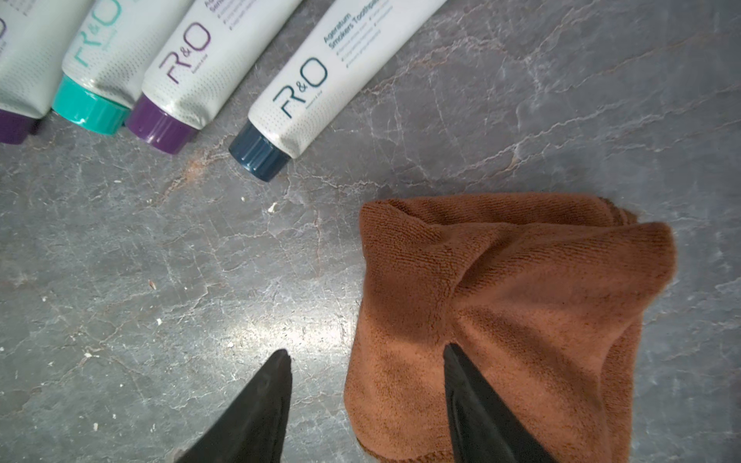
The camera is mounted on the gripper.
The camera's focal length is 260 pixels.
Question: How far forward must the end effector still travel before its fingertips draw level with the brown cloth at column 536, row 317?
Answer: Along where the gripper points, the separation between its tips and the brown cloth at column 536, row 317 is 3.3 centimetres.

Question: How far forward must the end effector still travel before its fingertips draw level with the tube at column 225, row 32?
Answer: Along where the gripper points, the separation between its tips and the tube at column 225, row 32 is 9.7 centimetres.

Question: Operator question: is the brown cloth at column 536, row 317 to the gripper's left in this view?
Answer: no

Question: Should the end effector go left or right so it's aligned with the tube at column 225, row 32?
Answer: With the gripper as reference, the tube at column 225, row 32 sits to the left.

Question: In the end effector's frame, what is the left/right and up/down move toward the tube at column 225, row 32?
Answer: In the gripper's frame, pointing the fingers straight at the tube at column 225, row 32 calls for a shift of 7.4 centimetres left and 11.1 centimetres up.

